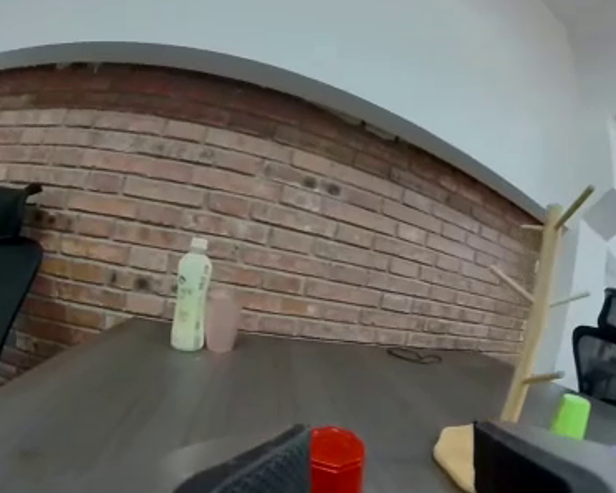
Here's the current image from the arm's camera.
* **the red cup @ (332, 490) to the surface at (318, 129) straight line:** 0.822 m
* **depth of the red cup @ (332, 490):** 0.122 m
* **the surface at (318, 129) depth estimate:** 0.762 m
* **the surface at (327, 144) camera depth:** 0.762 m
